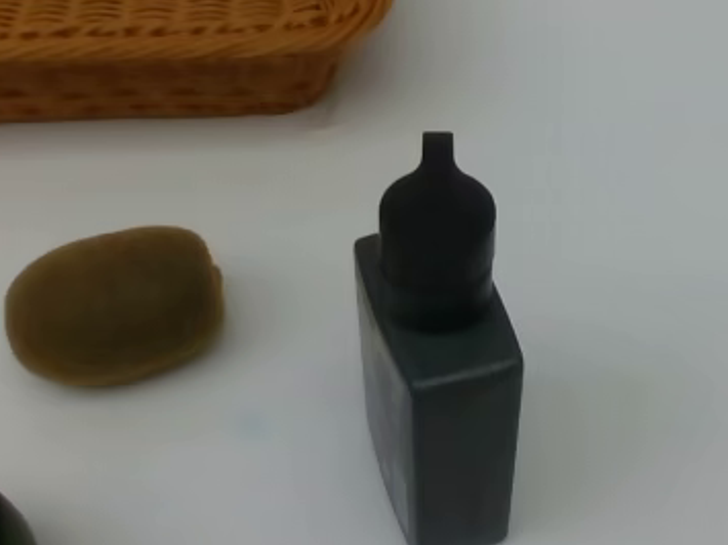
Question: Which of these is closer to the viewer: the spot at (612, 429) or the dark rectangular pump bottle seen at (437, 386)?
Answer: The dark rectangular pump bottle seen at (437, 386), I think.

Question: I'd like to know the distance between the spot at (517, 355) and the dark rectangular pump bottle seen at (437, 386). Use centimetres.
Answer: About 2.4 centimetres apart.

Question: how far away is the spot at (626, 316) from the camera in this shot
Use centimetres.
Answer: That's 47.6 centimetres.

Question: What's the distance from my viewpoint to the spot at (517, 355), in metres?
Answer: About 0.338 metres from the camera.

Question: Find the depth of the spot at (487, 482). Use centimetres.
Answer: About 37.9 centimetres from the camera.

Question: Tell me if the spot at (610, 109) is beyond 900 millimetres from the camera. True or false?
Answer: False.

